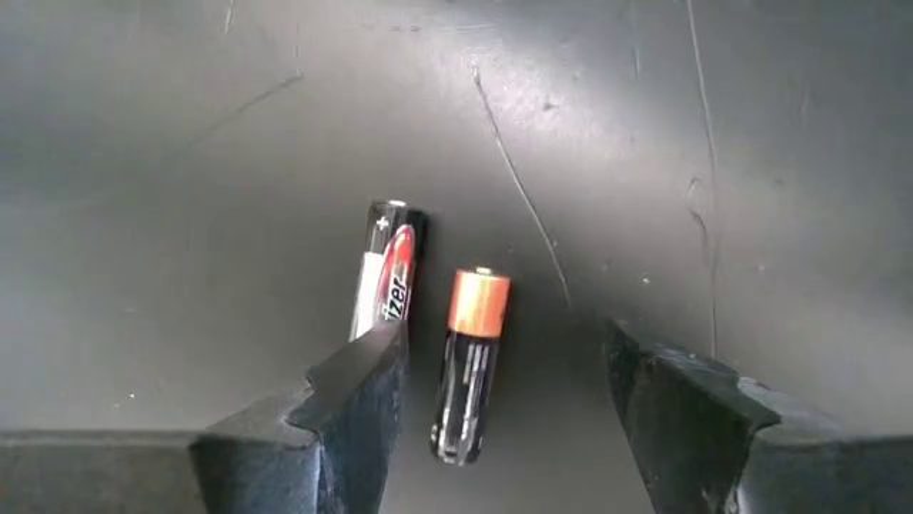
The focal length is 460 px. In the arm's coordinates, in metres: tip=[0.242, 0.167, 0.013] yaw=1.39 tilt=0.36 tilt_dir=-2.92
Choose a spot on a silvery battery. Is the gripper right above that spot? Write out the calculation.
Silvery battery: pixel (394, 220)
Spot straight below the gripper: (504, 328)
Offset right in the picture ≈ -0.030 m
Offset up in the picture ≈ 0.028 m
Picture right, in the arm's axes = (cos(yaw), sin(yaw)) = (cos(1.39), sin(1.39)) = (0.180, 0.984)
Picture up, in the arm's axes = (-sin(yaw), cos(yaw)) = (-0.984, 0.180)
Move = offset right · picture right + offset up · picture up = -0.030 · (0.180, 0.984) + 0.028 · (-0.984, 0.180) = (-0.033, -0.024) m
Target = tip + move = (0.242, 0.167) + (-0.033, -0.024) = (0.209, 0.143) m
Distance to move = √((-0.033)² + (-0.024)²) = 0.041 m
Lined up (within 0.02 m)? 0.041 ≥ 0.02, so no
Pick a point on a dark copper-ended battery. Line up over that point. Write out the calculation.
Dark copper-ended battery: pixel (480, 287)
Spot straight below the gripper: (504, 328)
Offset right in the picture ≈ -0.006 m
Offset up in the picture ≈ 0.011 m
Picture right, in the arm's axes = (cos(yaw), sin(yaw)) = (cos(1.39), sin(1.39)) = (0.180, 0.984)
Picture up, in the arm's axes = (-sin(yaw), cos(yaw)) = (-0.984, 0.180)
Move = offset right · picture right + offset up · picture up = -0.006 · (0.180, 0.984) + 0.011 · (-0.984, 0.180) = (-0.012, -0.004) m
Target = tip + move = (0.242, 0.167) + (-0.012, -0.004) = (0.230, 0.163) m
Distance to move = √((-0.012)² + (-0.004)²) = 0.013 m
Already lined up (within 0.02 m)? 0.013 < 0.02, so yes
